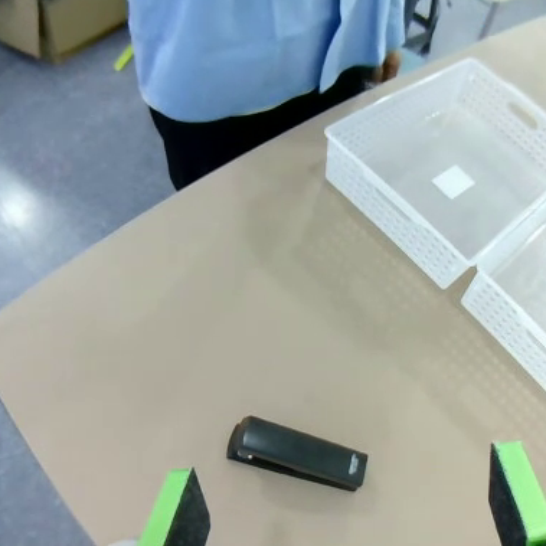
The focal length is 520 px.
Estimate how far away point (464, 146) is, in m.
0.66
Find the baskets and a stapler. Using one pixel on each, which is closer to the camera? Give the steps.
Baskets: at (383, 212), depth ≈ 54.8 cm
Stapler: at (297, 455), depth ≈ 41.3 cm
Compare the depths: 41.3 < 54.8
Closer: stapler
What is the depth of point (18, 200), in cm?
157.9
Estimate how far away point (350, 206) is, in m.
0.59
